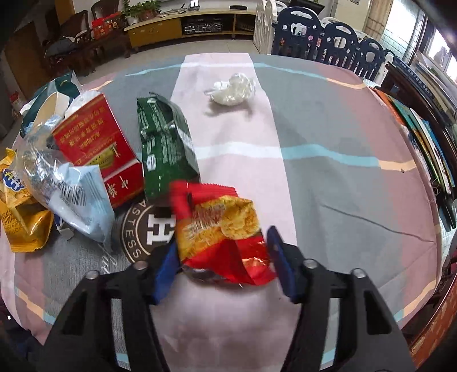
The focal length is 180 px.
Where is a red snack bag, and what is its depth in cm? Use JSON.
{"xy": [219, 238], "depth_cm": 10.2}
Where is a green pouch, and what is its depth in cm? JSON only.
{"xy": [168, 156], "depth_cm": 12.7}
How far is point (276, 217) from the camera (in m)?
0.14
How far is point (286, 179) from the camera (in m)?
0.16
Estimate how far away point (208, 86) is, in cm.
22.5
